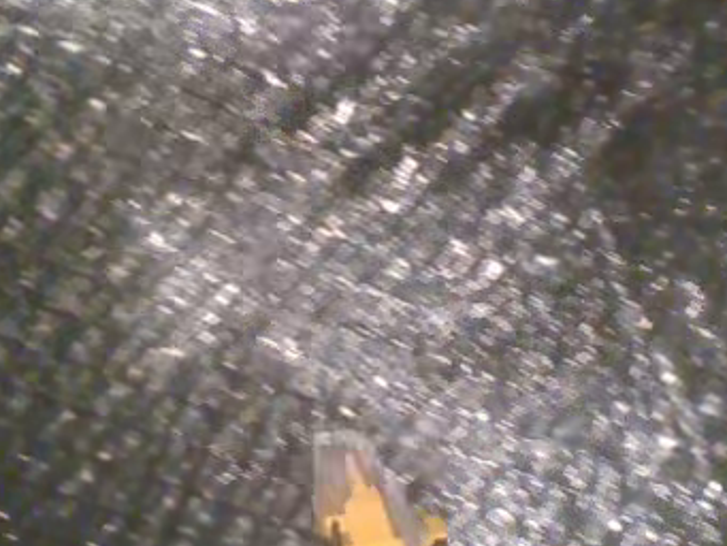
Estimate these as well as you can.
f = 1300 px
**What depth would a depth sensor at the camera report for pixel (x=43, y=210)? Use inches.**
11.1in

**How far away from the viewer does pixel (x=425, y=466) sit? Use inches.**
11.5in

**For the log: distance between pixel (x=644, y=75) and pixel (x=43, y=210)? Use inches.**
5.4in

